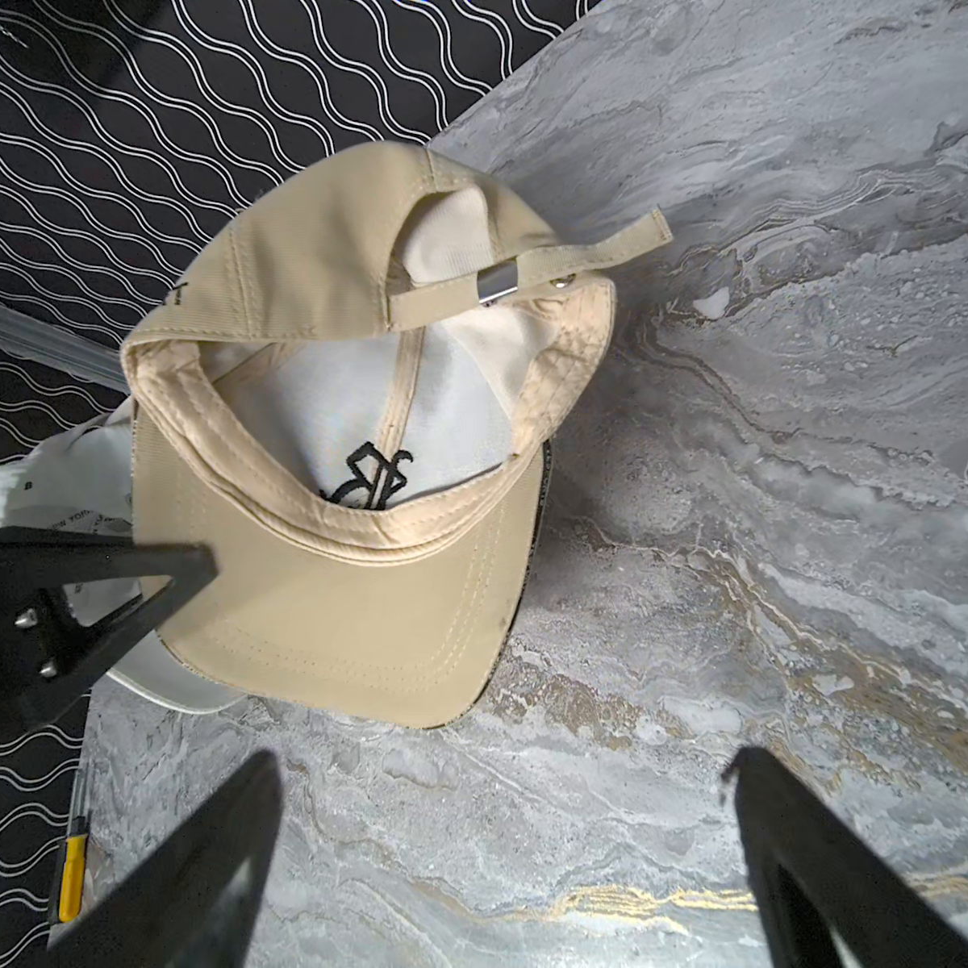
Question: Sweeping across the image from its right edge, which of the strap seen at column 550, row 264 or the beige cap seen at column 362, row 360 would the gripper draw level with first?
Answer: The strap.

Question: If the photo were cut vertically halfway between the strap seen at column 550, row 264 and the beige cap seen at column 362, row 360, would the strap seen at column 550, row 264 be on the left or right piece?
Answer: Right.

